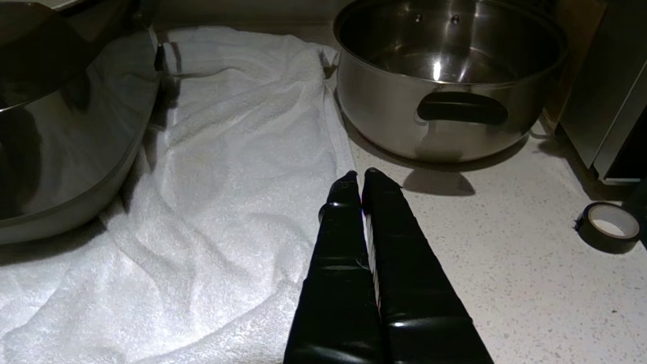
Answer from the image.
From the viewpoint, the spot at pixel (461, 5) is farther than the spot at pixel (98, 336) by approximately 23.2 centimeters.
Looking through the camera, the spot at pixel (568, 180) is about 42.2 centimeters away.
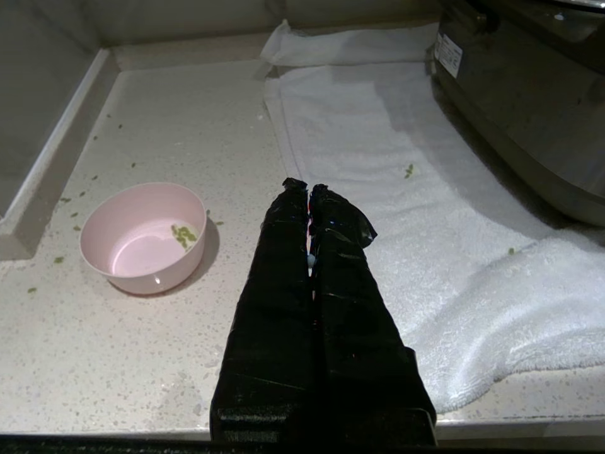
From the viewpoint, the spot at pixel (309, 70) is farther than the spot at pixel (174, 232) by approximately 19.7 centimeters.
Looking through the camera, the spot at pixel (561, 396) is about 31.3 centimeters away.
